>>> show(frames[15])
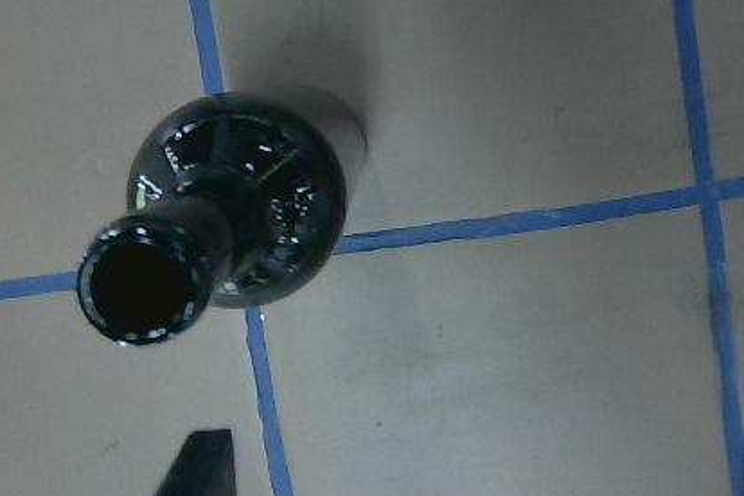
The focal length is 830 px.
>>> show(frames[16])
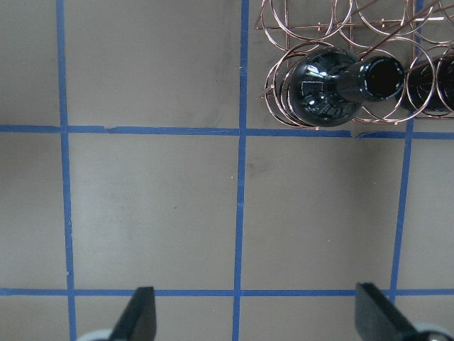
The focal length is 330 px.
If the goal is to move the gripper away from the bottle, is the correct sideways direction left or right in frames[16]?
Left

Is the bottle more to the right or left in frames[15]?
Left

